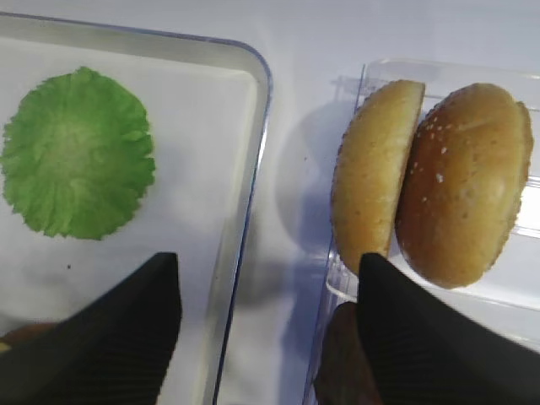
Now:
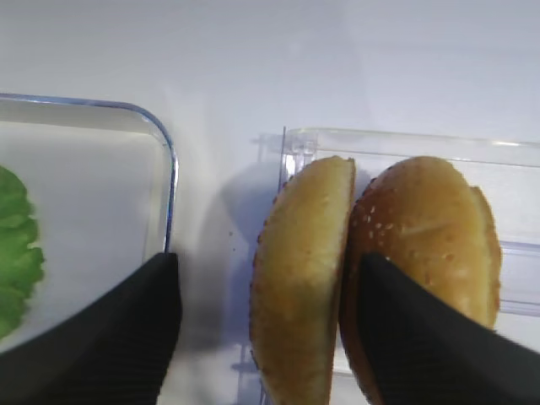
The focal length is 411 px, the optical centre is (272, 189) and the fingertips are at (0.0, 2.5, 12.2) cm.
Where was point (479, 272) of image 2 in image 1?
[515, 154]
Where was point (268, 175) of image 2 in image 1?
[342, 111]
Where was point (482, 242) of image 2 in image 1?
[519, 135]
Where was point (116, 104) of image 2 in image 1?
[229, 41]
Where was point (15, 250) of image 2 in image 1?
[134, 158]
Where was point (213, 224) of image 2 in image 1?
[290, 151]
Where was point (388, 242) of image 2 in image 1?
[446, 137]
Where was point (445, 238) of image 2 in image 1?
[492, 129]
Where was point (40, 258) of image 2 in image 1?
[152, 166]
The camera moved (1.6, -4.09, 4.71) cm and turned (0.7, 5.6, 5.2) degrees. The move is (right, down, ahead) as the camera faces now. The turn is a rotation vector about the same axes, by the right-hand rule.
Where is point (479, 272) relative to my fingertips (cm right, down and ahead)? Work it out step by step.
Same point in image 1: (515, 154)
Lens distortion: small
Without the rotation = (515, 154) rotated by (-0.7, -5.6, -5.2) degrees = (460, 142)
Shift in y = 142 - 272 = -130 px
Pixels from centre = 142 - 189 = -47 px
Depth = (focal length * move down - pixels from centre * move ahead) / shift = (411 * (-4.09) - (-47) * 4.71) / (-130) = (-1680.99 - (-221.37)) / (-130) = -1459.62 / (-130) = 11.2 cm
Right of the camera = (x - centre x) * depth / focal length = (479 - 272) * 11.2 / 411 = 5.6 cm
Down from the camera = (y - centre y) * depth / focal length = (272 - 189) * 11.2 / 411 = 2.3 cm
From the fingertips = (right, down, depth) - fingertips = (5.6, 2.3, 11.2) - (0.0, 2.5, 12.2) = (5.6, -0.2, -1.0) cm
If I closed now, would that point be between the fingertips? no
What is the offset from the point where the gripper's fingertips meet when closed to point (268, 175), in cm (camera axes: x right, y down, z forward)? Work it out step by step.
Same point in image 1: (342, 111)
Lens distortion: small
Without the rotation = (342, 111) rotated by (-0.7, -5.6, -5.2) degrees = (294, 113)
Shift in y = 113 - 175 = -62 px
Pixels from centre = 113 - 189 = -76 px
Depth = (focal length * move down - pixels from centre * move ahead) / shift = (411 * (-4.09) - (-76) * 4.71) / (-62) = (-1680.99 - (-357.96)) / (-62) = -1323.03 / (-62) = 21.3 cm
Right of the camera = (x - centre x) * depth / focal length = (268 - 272) * 21.3 / 411 = -0.2 cm
Down from the camera = (y - centre y) * depth / focal length = (175 - 189) * 21.3 / 411 = -0.7 cm
From the fingertips = (right, down, depth) - fingertips = (-0.2, -0.7, 21.3) - (0.0, 2.5, 12.2) = (-0.2, -3.2, 9.1) cm
If I closed now, would that point be between the fingertips? no
